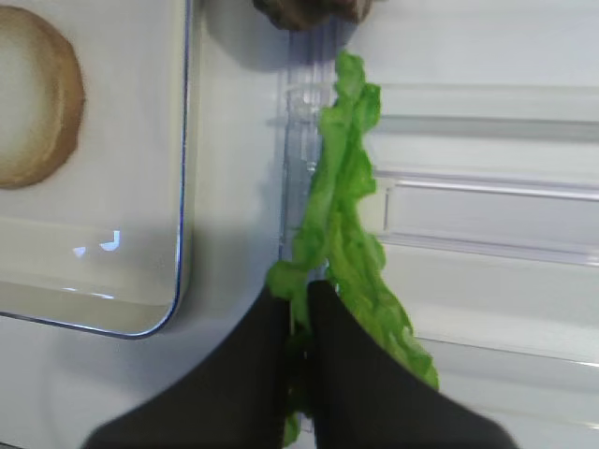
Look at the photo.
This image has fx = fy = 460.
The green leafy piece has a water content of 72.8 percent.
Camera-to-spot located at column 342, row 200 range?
11.1cm.
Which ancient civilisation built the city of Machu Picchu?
The Inca
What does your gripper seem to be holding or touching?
A green, ruffled leafy piece
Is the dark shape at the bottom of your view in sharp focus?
No, the dark shape at the bottom is blurry.
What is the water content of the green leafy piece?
72.8 percent
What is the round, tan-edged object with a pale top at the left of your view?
It looks like a bun or slice of bread
